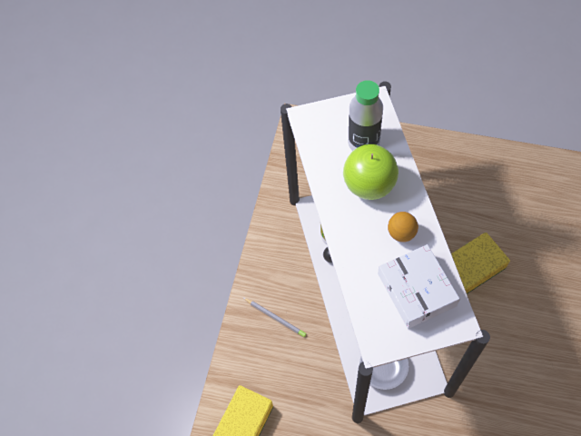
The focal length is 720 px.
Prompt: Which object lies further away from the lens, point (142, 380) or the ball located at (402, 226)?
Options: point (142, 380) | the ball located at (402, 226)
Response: point (142, 380)

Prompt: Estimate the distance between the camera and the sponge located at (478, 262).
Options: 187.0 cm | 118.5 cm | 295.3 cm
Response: 118.5 cm

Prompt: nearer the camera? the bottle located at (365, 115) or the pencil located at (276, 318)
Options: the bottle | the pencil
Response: the bottle

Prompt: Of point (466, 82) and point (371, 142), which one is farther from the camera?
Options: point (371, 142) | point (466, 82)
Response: point (466, 82)

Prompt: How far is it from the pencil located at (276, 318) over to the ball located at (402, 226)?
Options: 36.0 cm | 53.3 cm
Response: 36.0 cm

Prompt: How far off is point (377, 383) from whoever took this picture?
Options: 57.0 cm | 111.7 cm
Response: 111.7 cm

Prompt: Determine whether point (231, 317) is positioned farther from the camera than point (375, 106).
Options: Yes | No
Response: Yes

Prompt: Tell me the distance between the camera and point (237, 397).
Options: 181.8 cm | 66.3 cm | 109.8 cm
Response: 109.8 cm

